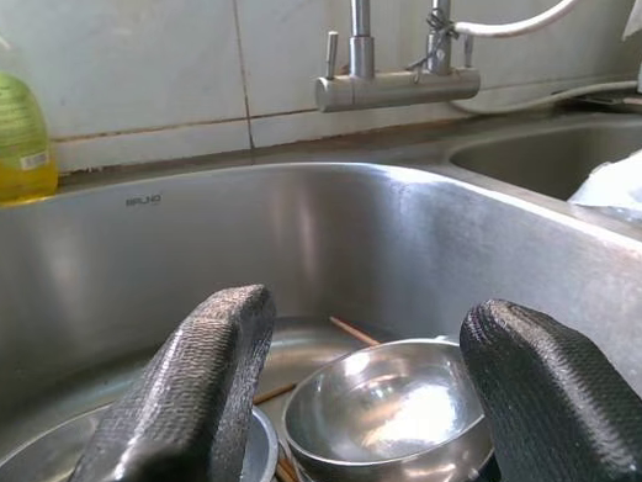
Which lies at a shorter distance from the camera: the bowl @ (386, 423) or the surface at (313, 355)? The bowl @ (386, 423) is closer.
Determine whether the surface at (507, 340) or the surface at (344, 306) is closer to the camera. The surface at (507, 340) is nearer the lens.
Tell me the distance from the camera to the surface at (370, 223). [centimetres] About 45.6 cm.
I'd like the distance from the camera to the surface at (572, 393). [centimetres] Maybe 6.5 cm.
How far is the surface at (154, 414) from me, looking through this camera? [centimetres] Somewhere near 6.0 cm.
What distance separates the surface at (131, 398) from the bowl @ (386, 423)? [centimetres] ~31.4 cm
